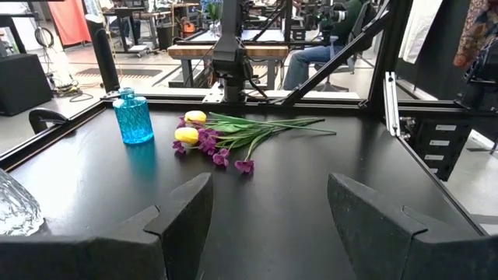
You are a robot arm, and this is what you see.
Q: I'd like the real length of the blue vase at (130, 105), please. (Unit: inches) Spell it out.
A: Four inches.
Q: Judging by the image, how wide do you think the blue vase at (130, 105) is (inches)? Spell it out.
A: Two inches.
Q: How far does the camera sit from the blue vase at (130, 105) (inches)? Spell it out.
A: Twenty inches.
